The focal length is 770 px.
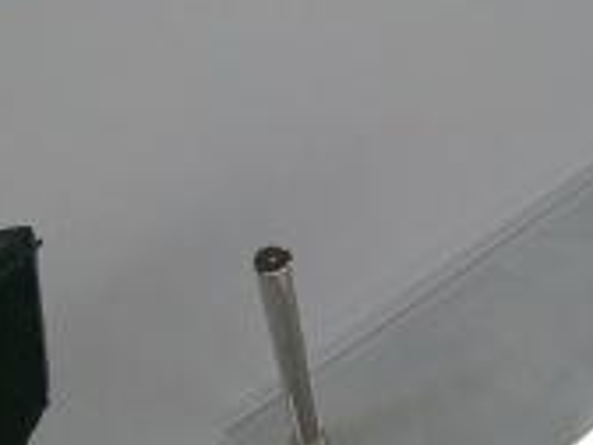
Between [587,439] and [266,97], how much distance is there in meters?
0.141

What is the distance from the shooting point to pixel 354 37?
26.5 centimetres

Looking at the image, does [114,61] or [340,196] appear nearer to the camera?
[340,196]

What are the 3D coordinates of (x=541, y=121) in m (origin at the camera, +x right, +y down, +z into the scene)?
(0.073, -0.030, 0.230)

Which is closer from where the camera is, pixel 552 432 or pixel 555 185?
pixel 552 432

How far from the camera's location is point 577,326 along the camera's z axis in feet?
0.607

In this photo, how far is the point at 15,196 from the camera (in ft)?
0.764

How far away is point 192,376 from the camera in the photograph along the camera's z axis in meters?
0.187

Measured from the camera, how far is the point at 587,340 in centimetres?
18.3

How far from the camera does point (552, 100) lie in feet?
0.772

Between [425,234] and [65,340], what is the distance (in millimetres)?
99

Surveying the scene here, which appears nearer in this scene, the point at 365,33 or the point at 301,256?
the point at 301,256

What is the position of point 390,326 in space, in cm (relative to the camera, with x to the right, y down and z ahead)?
(2.3, 2.6, 19.1)

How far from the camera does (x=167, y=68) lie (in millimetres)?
264

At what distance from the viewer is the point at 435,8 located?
10.66 inches

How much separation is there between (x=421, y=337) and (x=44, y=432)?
3.69 inches

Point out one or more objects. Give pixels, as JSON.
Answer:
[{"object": "thin upright steel pin", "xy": [287, 351]}]
